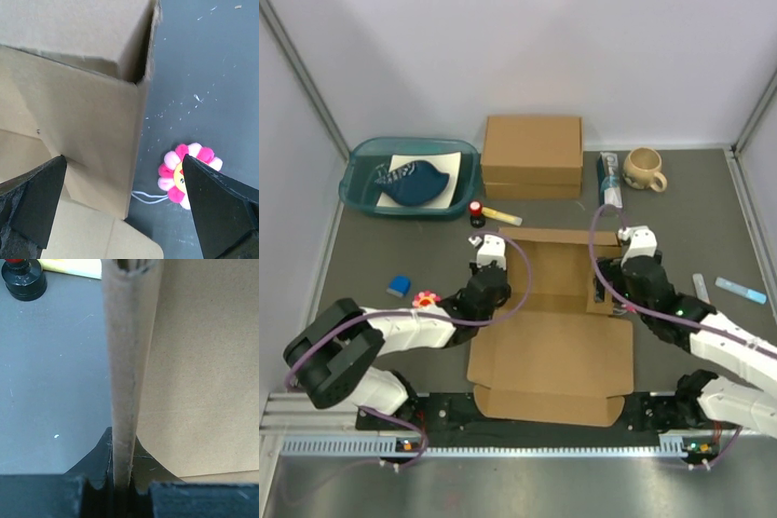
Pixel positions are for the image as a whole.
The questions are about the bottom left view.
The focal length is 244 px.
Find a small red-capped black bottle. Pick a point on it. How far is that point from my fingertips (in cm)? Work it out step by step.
Where the fingertips would meet: pixel (120, 433), depth ≈ 14.9 cm
Small red-capped black bottle: pixel (23, 277), depth ≈ 23.3 cm
Ahead = object depth - fingertip depth = 23.3 - 14.9 = 8.4 cm
Right of the fingertips ≈ -9.4 cm
Down from the fingertips ≈ -14.0 cm
Total distance = √(ahead² + right² + down²) = √(8.4² + (-9.4)² + (-14.0)²) = 18.8 cm
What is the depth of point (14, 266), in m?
0.223
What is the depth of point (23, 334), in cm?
24.1
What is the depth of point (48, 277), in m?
0.261
